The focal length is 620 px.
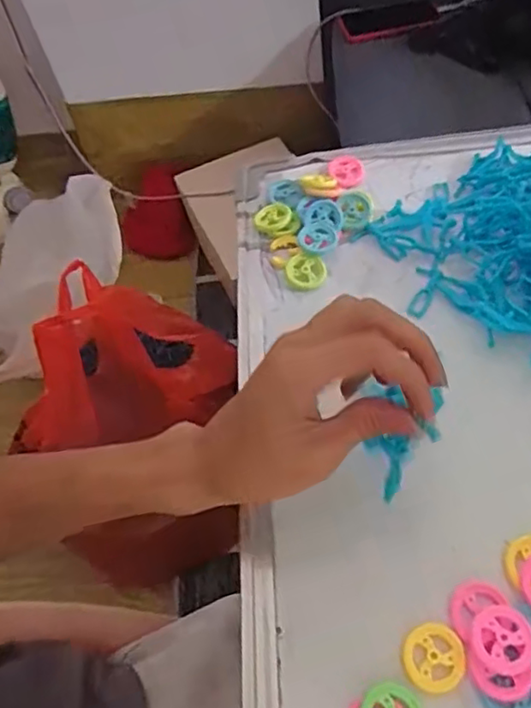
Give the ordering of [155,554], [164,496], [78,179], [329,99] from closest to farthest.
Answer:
[164,496]
[155,554]
[78,179]
[329,99]

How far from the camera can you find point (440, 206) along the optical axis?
0.46 m

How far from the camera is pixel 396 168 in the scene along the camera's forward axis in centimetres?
50.3

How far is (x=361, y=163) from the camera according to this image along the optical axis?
50.3cm

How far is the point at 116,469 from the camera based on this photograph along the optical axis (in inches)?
12.92

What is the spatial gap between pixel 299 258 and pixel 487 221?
0.14m

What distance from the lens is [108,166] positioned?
1312 millimetres

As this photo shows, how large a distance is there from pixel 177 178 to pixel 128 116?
152 millimetres

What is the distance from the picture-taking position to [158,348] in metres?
0.98

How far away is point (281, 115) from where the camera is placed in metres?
1.22

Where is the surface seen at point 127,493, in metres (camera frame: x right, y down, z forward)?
(-0.070, 0.070, 0.327)

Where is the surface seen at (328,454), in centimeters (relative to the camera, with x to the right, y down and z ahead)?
(2.9, 4.5, 28.5)

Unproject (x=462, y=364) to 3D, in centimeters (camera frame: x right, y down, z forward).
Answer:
(13.4, 0.6, 41.0)

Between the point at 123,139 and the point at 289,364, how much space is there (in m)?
1.10

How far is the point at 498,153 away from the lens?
47.9cm

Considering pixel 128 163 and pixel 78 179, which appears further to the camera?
pixel 128 163

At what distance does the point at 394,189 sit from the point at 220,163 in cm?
74.8

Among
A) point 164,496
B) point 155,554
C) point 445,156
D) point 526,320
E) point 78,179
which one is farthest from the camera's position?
point 78,179

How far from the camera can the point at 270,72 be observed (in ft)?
3.73

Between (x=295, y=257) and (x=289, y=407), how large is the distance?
189 millimetres

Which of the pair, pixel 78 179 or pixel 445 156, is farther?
pixel 78 179

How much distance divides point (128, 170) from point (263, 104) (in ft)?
1.07

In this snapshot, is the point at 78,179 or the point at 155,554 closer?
the point at 155,554
